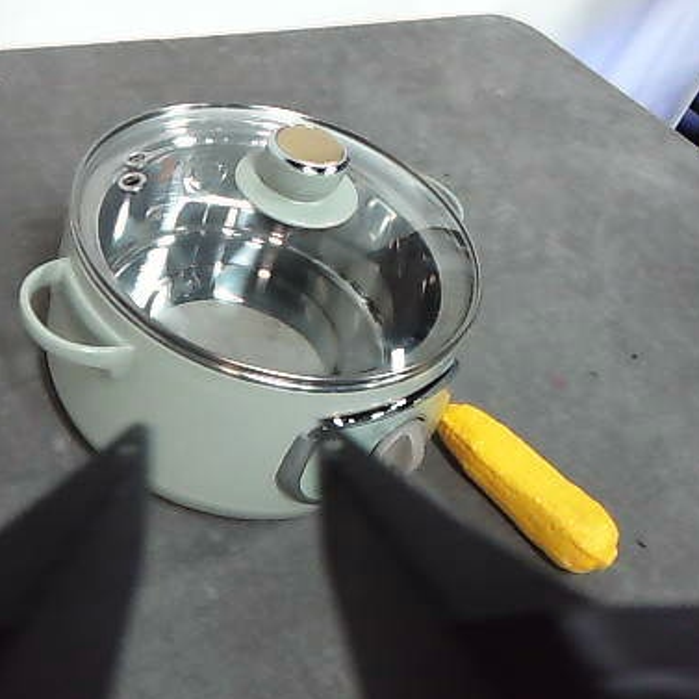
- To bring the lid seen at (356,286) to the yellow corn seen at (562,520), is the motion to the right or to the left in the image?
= right
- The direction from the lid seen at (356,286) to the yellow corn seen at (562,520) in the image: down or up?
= down
